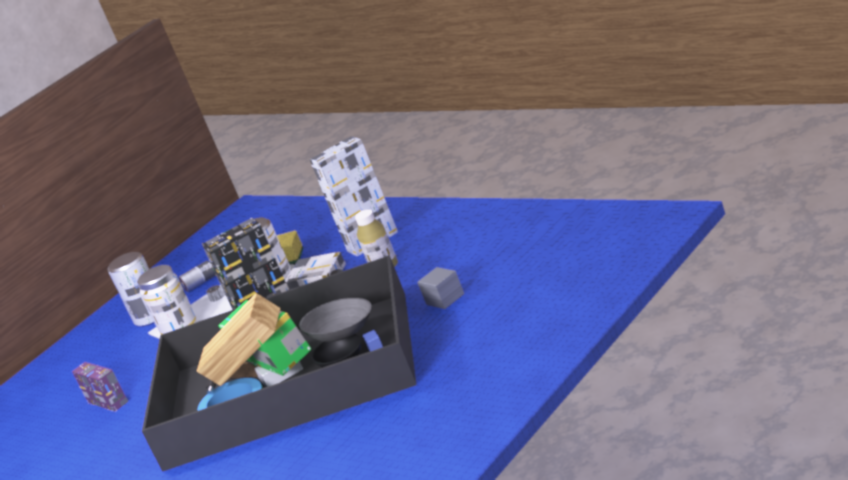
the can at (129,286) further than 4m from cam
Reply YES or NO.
NO.
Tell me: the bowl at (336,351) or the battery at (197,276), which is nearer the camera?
bowl
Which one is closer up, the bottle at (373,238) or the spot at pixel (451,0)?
bottle at (373,238)
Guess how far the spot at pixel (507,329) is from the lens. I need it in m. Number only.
2.27
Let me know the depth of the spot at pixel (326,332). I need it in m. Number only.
2.38
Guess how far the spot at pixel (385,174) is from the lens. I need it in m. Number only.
5.10
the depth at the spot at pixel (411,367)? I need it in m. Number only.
2.22
